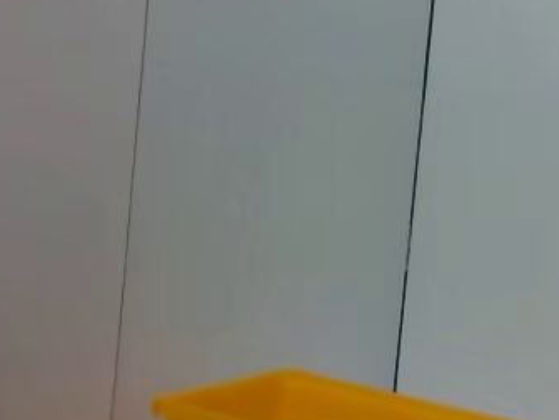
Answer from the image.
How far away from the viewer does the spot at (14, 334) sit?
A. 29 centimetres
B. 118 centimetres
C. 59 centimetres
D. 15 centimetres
C.
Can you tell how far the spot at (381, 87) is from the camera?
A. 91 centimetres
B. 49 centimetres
A.
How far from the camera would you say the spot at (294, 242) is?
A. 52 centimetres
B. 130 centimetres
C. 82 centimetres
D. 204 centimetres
C.
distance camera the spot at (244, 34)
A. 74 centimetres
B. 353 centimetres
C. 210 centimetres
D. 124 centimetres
A.
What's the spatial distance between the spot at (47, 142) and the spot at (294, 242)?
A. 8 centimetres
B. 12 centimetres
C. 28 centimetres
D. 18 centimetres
C.
